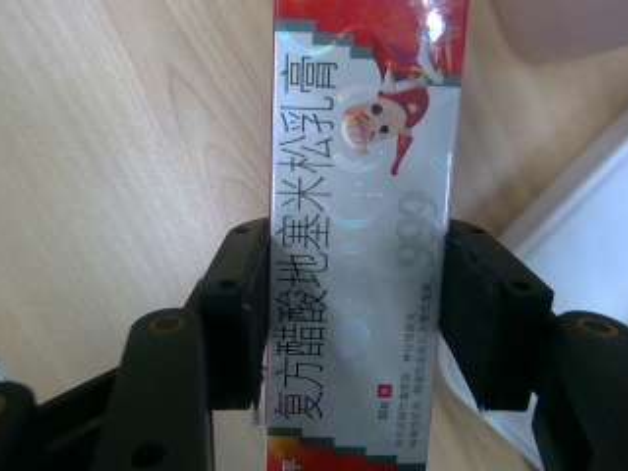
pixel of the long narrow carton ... (362, 226)
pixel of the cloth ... not in the image
